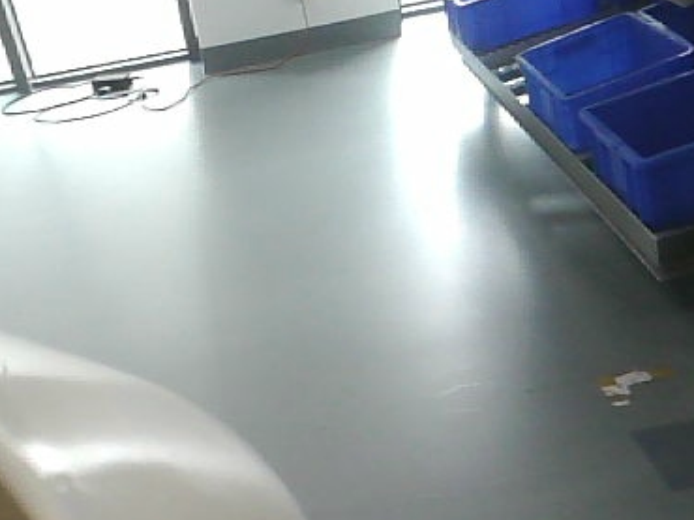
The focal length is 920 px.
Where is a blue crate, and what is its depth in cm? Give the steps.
Pixel: (608, 59)
Endpoints: (537, 113), (656, 21)
Span in the image = sqrt((656 - 537)^2 + (113 - 21)^2) = 150 px
Real span: about 36.3 cm
Distance = focal length * real span / span in the image = 920 * 36.3 / 150 = 222.6 cm
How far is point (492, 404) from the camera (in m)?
1.845
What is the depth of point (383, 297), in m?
2.277
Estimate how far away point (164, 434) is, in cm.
10.5
